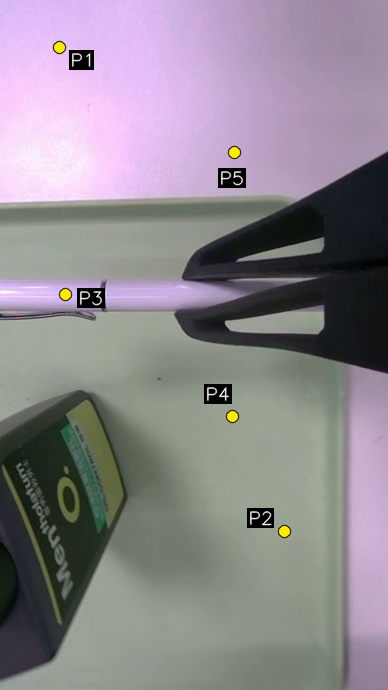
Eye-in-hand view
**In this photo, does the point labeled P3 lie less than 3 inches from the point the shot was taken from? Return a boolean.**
False

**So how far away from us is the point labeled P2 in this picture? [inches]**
8.6 inches

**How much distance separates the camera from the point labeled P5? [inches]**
8.0 inches

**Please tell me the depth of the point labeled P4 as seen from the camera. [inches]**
8.5 inches

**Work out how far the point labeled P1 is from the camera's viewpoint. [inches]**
8.0 inches

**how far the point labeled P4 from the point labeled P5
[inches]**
5.1 inches

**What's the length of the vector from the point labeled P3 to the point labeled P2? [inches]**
6.7 inches

